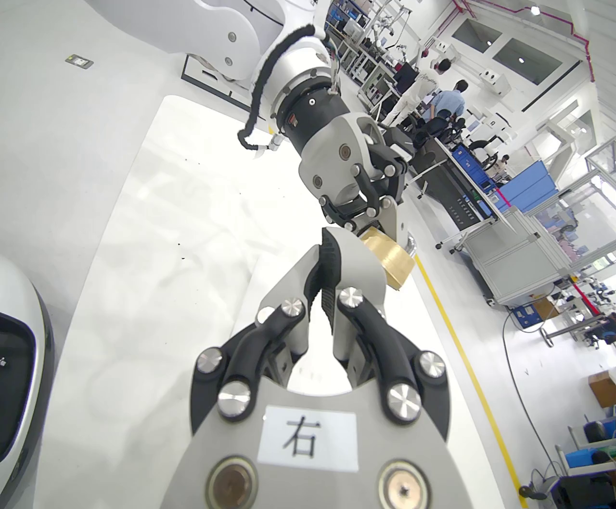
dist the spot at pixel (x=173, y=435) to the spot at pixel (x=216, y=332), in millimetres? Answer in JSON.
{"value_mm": 104}

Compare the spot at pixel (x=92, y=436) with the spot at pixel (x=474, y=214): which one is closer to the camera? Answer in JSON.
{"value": "spot at pixel (x=92, y=436)"}

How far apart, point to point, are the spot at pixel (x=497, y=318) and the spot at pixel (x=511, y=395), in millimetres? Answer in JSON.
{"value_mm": 983}

